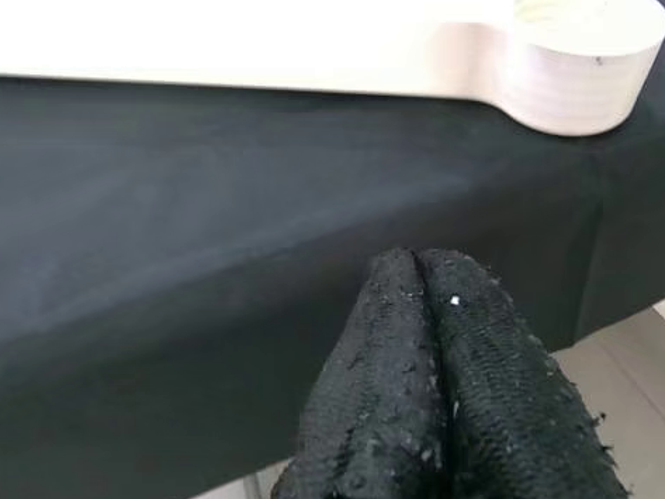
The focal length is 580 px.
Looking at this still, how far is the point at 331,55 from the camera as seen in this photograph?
232 millimetres

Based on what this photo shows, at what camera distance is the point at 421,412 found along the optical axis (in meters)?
0.061

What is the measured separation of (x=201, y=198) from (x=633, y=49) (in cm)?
16.3

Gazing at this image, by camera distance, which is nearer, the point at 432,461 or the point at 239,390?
the point at 432,461

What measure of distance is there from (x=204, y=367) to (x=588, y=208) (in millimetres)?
163

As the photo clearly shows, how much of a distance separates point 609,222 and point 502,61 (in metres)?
0.087

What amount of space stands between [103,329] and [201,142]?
8.2cm

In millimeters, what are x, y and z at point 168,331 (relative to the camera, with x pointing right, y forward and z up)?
(-56, 202, -28)

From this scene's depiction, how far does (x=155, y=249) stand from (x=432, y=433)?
0.161 meters

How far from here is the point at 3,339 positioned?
0.193m

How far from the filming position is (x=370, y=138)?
8.94 inches

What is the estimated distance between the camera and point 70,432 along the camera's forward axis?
217mm

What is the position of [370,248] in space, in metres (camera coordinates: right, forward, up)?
(0.014, 0.206, 0.000)

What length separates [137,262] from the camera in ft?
0.660

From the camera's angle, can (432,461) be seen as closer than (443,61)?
Yes

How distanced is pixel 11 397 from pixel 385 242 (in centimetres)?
13.6

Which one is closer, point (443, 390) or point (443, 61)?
point (443, 390)

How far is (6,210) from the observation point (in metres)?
0.219

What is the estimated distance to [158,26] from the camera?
24.4cm

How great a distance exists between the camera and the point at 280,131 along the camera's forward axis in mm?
233

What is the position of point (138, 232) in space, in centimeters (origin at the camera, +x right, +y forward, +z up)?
(-6.8, 20.8, 0.6)
